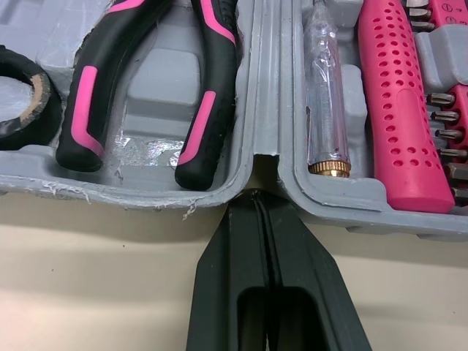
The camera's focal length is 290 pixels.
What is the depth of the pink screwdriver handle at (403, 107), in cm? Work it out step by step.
Physical span: about 1.9 cm
Edges: (369, 115), (425, 102)
Span in the image = sqrt((425 - 369)^2 + (115 - 102)^2) = 57 px
Depth = focal length * physical span / span in the image = 290 * 1.9 / 57 = 9.7 cm
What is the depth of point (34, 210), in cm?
9.3
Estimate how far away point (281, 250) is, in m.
0.065
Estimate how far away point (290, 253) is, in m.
0.064
